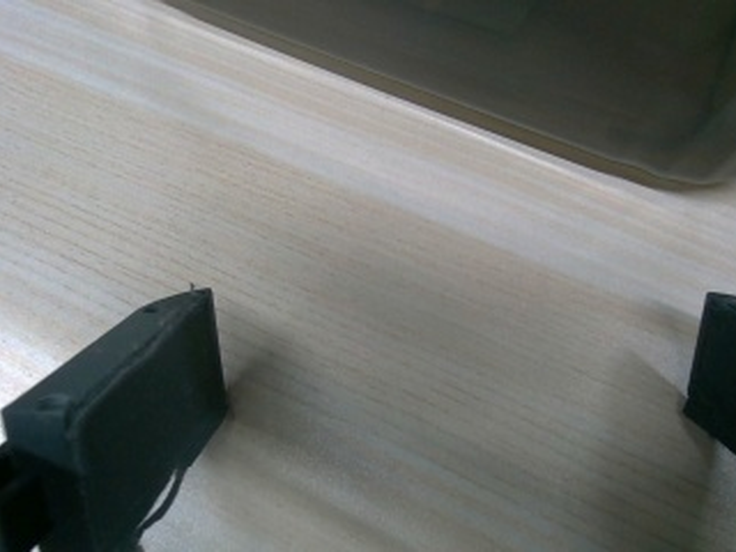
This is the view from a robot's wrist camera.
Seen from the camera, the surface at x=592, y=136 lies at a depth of 116 millimetres.
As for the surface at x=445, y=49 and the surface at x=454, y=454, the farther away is the surface at x=445, y=49.
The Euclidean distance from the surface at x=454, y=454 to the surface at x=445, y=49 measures 91 millimetres.
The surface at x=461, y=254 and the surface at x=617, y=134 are 47 millimetres apart.
